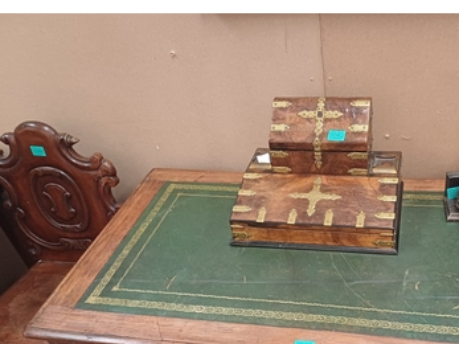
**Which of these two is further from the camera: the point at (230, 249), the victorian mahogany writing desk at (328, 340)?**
point at (230, 249)

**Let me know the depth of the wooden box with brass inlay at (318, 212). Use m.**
1.40

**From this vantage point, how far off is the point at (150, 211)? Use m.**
1.59

